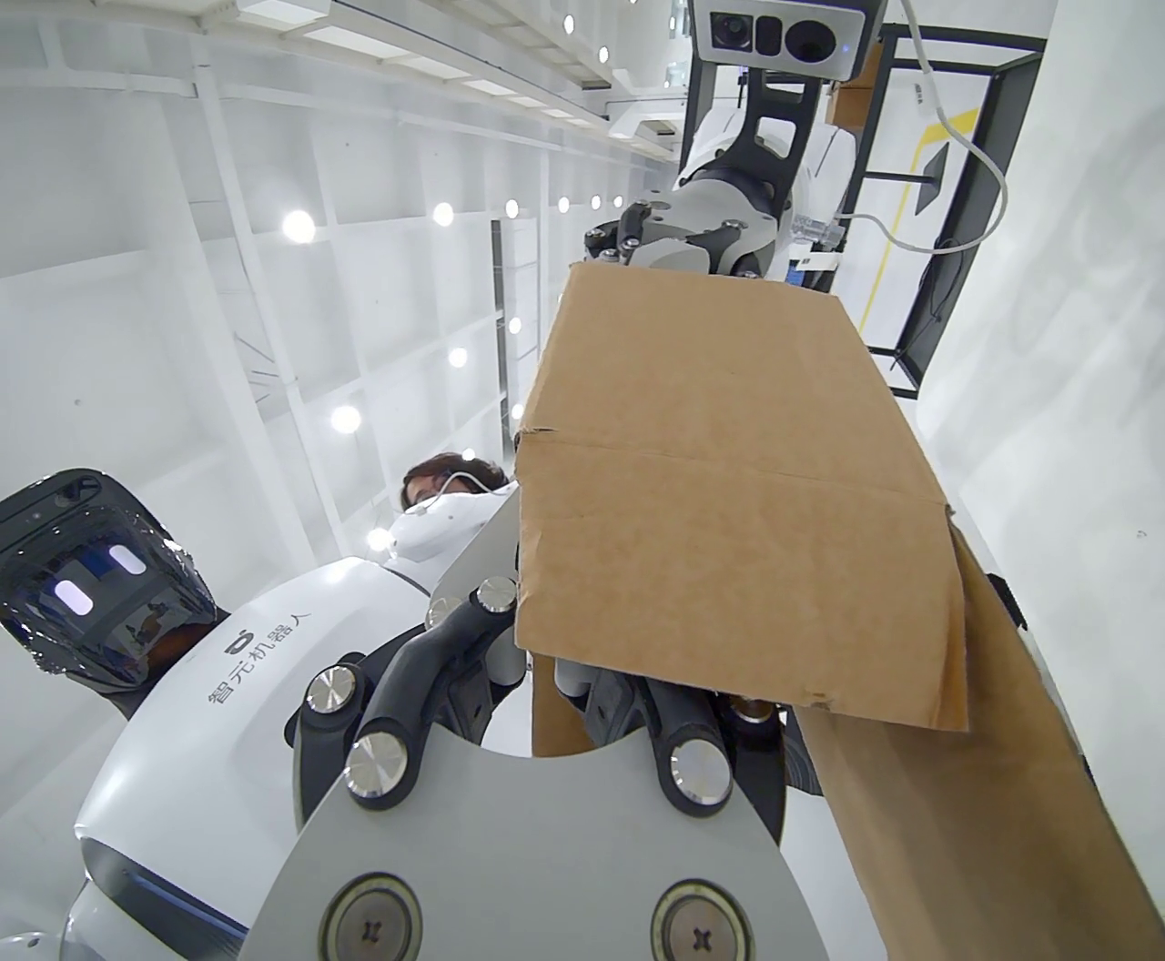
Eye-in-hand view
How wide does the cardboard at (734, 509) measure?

~2.9 inches

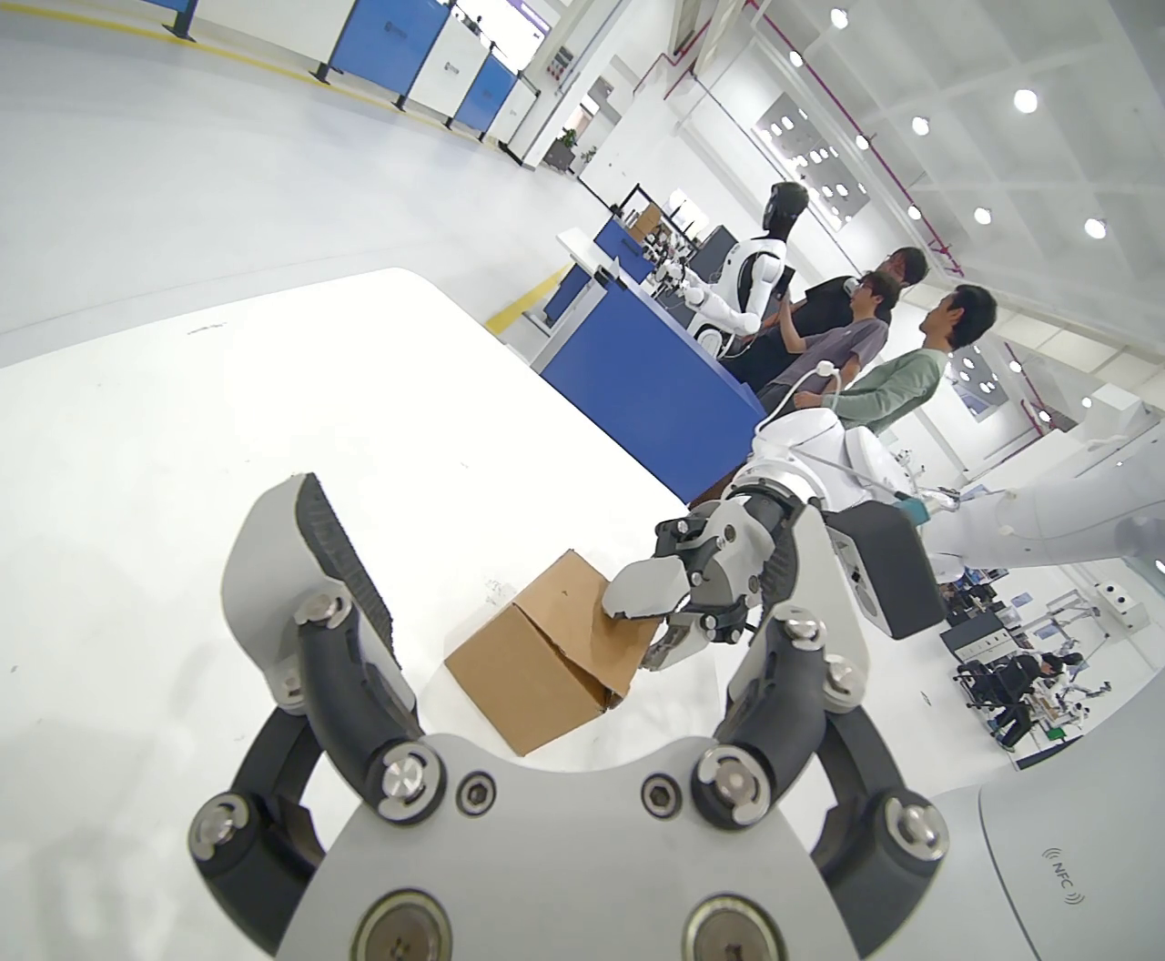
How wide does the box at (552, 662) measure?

~3.9 inches

